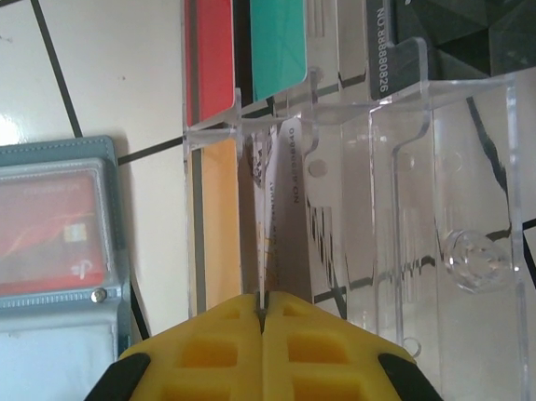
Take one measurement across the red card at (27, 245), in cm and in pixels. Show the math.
Actual size ≈ 5.5 cm
Edge pixels: (20, 178), (32, 291)
Size in pixels = √((32 - 20)² + (291 - 178)²) = 114 px
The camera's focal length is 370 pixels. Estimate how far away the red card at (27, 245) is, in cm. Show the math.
Depth = focal length × actual size / size in pixels = 370 × 5.5 / 114 = 17.9 cm
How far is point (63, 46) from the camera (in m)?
0.191
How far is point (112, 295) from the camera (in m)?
0.178
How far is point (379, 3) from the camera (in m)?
0.116
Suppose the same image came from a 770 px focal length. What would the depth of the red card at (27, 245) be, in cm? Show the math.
Depth = focal length × actual size / size in pixels = 770 × 5.5 / 114 = 37.1 cm
